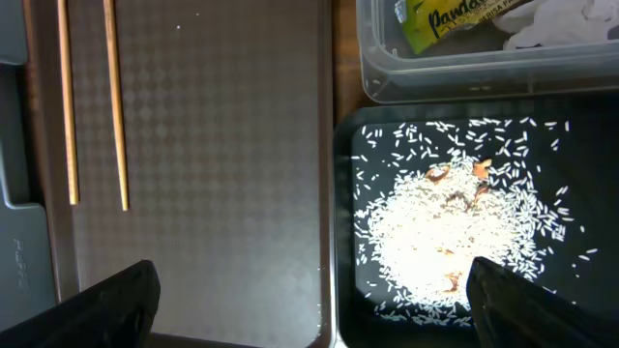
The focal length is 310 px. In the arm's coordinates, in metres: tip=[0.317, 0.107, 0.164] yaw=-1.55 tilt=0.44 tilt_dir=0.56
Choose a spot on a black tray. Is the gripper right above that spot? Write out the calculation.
Black tray: pixel (583, 155)
Spot straight below the gripper: (356, 202)
Gap right in the picture: about 0.161 m
Gap up in the picture: about 0.040 m
Picture right, in the arm's axes = (cos(yaw), sin(yaw)) = (cos(-1.55), sin(-1.55)) = (0.021, -1.000)
Picture up, in the arm's axes = (-sin(yaw), cos(yaw)) = (1.000, 0.021)
Move = gap right * picture right + gap up * picture up = 0.161 * (0.021, -1.000) + 0.040 * (1.000, 0.021) = (0.043, -0.160) m
New position = tip + move = (0.317, 0.107) + (0.043, -0.160) = (0.360, -0.053) m
Length of the move = sqrt(0.043^2 + (-0.160)^2) = 0.166 m
Lined up (within 0.02 m)? 0.166 >= 0.02, so no
